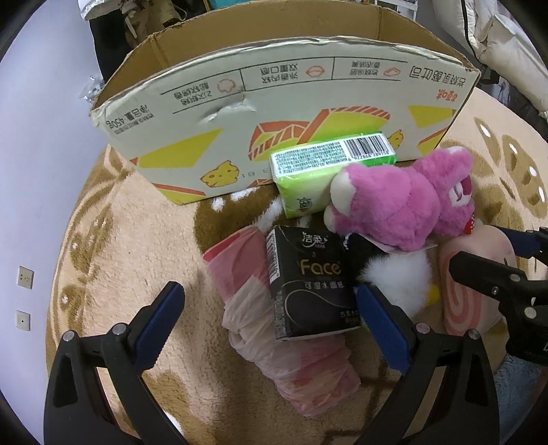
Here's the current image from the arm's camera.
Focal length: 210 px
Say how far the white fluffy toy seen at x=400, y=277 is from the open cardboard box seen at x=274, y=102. 0.109 m
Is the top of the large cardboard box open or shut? The top of the large cardboard box is open.
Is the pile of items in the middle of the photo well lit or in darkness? The pile of items is well lit.
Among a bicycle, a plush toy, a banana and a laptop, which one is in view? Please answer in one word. Plush
